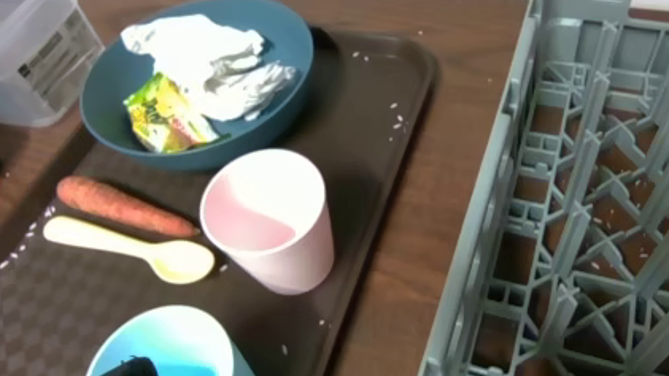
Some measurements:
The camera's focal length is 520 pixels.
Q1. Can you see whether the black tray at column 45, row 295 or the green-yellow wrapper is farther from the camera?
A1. green-yellow wrapper

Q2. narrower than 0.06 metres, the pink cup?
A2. No

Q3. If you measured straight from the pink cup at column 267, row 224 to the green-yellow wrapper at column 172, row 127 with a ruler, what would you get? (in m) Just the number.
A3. 0.166

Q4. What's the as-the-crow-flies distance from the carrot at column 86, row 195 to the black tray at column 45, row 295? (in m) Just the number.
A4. 0.081

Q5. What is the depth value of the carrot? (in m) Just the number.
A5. 0.402

